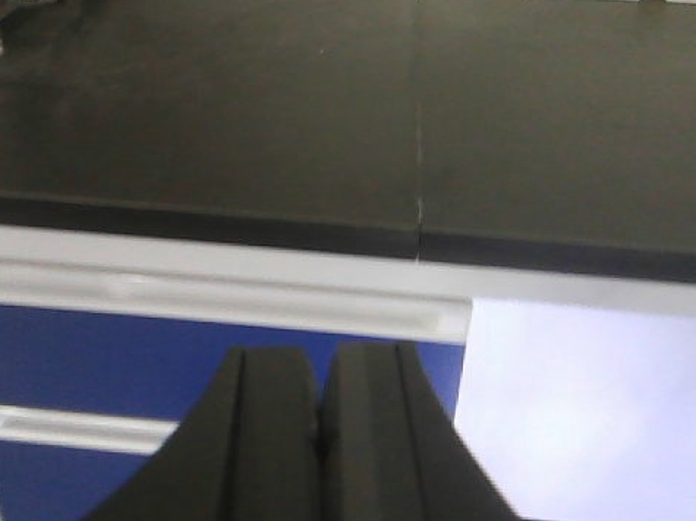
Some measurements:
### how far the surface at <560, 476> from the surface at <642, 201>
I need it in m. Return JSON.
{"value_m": 0.678}

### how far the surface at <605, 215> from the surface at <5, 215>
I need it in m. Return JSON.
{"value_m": 0.384}

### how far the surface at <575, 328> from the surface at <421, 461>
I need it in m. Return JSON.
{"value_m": 0.869}

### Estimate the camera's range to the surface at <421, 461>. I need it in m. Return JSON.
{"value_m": 0.084}

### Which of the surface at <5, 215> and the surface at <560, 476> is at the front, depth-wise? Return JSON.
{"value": "surface at <5, 215>"}

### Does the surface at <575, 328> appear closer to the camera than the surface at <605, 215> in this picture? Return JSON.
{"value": false}

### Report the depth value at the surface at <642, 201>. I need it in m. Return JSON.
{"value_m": 0.479}

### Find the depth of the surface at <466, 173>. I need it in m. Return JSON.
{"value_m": 0.498}

